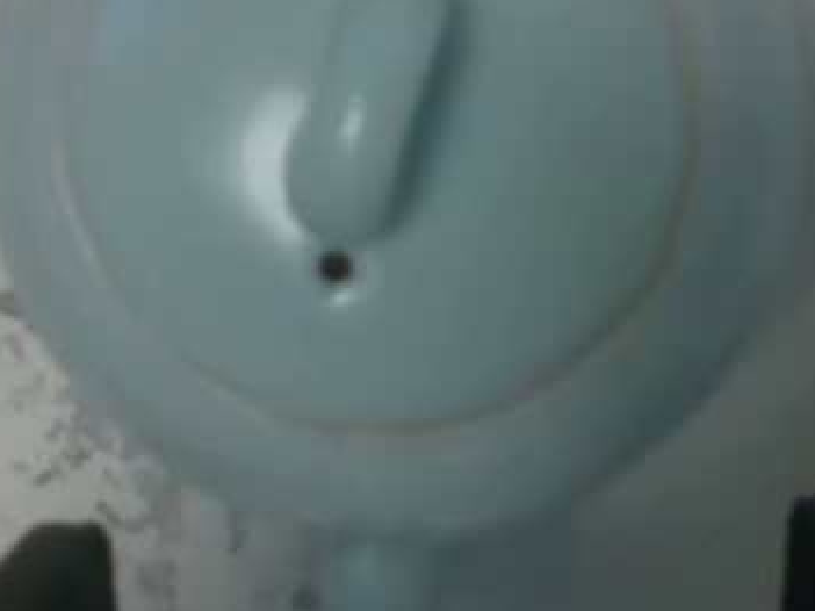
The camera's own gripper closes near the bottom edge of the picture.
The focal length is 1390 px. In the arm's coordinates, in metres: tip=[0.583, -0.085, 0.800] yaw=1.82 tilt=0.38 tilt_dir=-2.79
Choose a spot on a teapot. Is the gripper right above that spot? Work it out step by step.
Teapot: at (381, 110)
Where the gripper would land: (437, 582)
Gap right in the image ≈ -0.003 m
Gap up in the image ≈ 0.039 m
Image right, in the arm's axes = (cos(yaw), sin(yaw)) = (cos(1.82), sin(1.82)) = (-0.247, 0.969)
Image up, in the arm's axes = (-sin(yaw), cos(yaw)) = (-0.969, -0.247)
Move = gap right * image right + gap up * image up = -0.003 * (-0.247, 0.969) + 0.039 * (-0.969, -0.247) = (-0.037, -0.013) m
Goal = tip + move = (0.583, -0.085) + (-0.037, -0.013) = (0.546, -0.098) m
Distance to move = sqrt((-0.037)^2 + (-0.013)^2) = 0.039 m
Lined up (within 0.02 m)? 0.039 >= 0.02, so no
